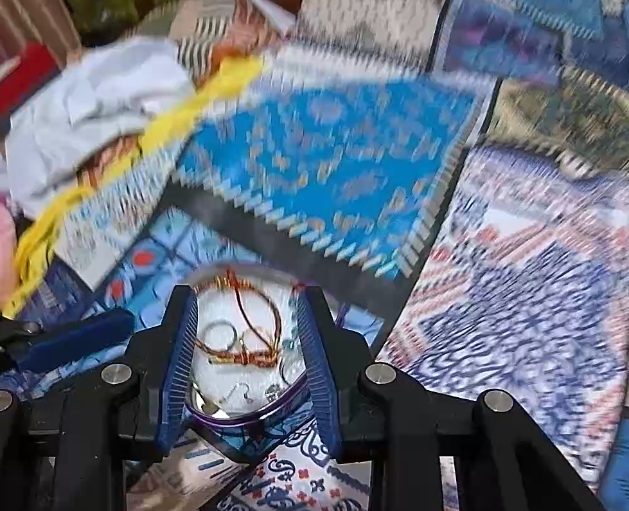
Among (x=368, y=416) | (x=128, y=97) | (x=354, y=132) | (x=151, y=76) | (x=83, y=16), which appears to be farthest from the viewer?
(x=83, y=16)

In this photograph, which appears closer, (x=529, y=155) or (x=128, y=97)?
(x=529, y=155)

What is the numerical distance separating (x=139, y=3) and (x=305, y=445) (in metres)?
1.30

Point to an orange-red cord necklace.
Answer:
(255, 310)

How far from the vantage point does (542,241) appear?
24.2cm

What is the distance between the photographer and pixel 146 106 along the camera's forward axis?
25.83 inches

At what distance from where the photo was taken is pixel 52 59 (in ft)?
2.89

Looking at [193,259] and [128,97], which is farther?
[128,97]

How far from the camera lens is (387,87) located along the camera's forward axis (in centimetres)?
38.6

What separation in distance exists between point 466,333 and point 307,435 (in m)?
0.10

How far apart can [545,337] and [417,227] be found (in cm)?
12.6

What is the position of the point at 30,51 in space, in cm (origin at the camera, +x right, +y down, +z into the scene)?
(-82.1, -58.8, 83.1)

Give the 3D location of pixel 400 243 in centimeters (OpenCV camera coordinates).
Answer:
(6.1, -0.7, 27.5)

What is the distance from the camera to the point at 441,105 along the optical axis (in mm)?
381

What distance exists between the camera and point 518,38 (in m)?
0.49

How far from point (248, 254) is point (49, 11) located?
1726 mm

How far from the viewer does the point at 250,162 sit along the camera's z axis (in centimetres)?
31.1

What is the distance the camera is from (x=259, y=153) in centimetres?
31.5
